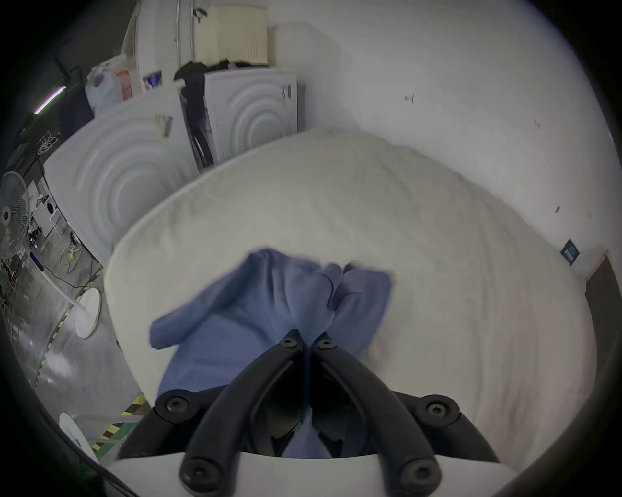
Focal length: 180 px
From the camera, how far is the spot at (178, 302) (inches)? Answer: 9.4 inches.
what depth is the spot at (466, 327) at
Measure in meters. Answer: 0.212 meters.
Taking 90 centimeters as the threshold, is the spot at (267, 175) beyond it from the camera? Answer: No.
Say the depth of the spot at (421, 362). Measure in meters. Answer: 0.191 meters.
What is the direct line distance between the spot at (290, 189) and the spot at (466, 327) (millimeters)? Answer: 455 millimeters.
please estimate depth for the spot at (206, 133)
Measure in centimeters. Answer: 59.3 centimeters.
